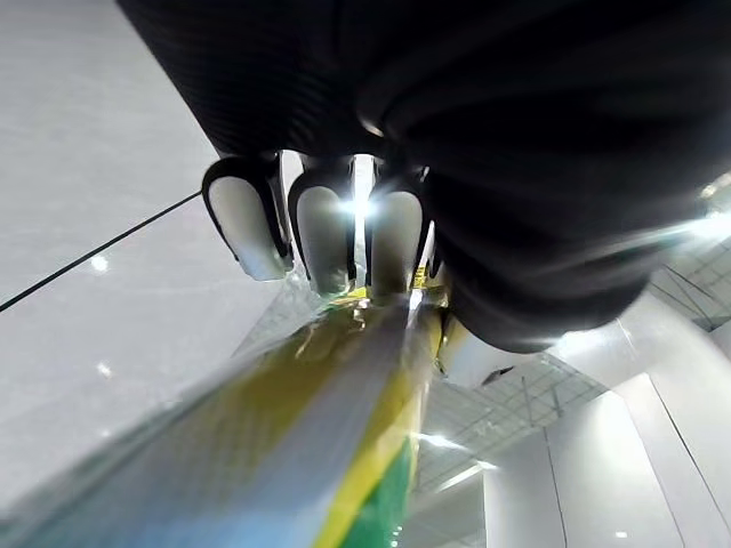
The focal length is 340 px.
1. For the log: distance between the green-and-yellow tube at (310,444) and the point at (75,201)? Roughly is fine. Answer in a sentence.
Measured point to point, the green-and-yellow tube at (310,444) and the point at (75,201) are 57 cm apart.
2. I need to know which of the green-and-yellow tube at (310,444) and the point at (75,201) is farther from the camera. Answer in a sentence.
In this photo, of the green-and-yellow tube at (310,444) and the point at (75,201), the more distant one is the point at (75,201).
3. depth of the point at (501,344)
Roughly is fine. Answer in a sentence.
In this image, the depth of the point at (501,344) is roughly 10 cm.
4. Could you tell me how far apart the point at (57,432) and the point at (501,344) really are? Roughly is fine. Answer in a sentence.
The actual distance between the point at (57,432) and the point at (501,344) is close to 39 cm.
5. what depth is the point at (57,432) at
Roughly is fine. Answer in a sentence.
Looking through the camera, the point at (57,432) is about 31 cm away.
6. Which is further off, the point at (232,37) or the point at (165,381)? Answer in a sentence.
In this photo, of the point at (232,37) and the point at (165,381), the more distant one is the point at (165,381).
7. The point at (393,333) is how far from the camera? Roughly is fine. Answer in a sentence.
Seen from the camera, the point at (393,333) lies at a depth of 10 cm.
8. At what distance from the camera does the point at (230,129) appear? Roughly is fine. Answer in a sentence.
The range from the camera to the point at (230,129) is 8 cm.
